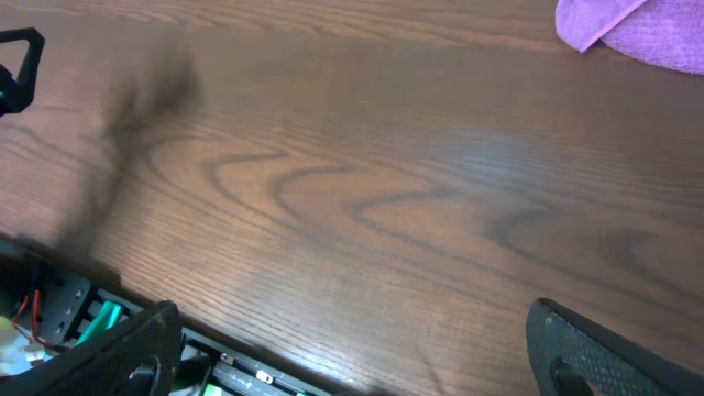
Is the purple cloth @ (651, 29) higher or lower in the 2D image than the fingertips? higher
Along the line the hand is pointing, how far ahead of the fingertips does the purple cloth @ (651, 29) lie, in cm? 29.7 cm
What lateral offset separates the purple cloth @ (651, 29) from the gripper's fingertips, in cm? right 28.2 cm
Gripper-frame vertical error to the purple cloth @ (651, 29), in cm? up 7.6 cm
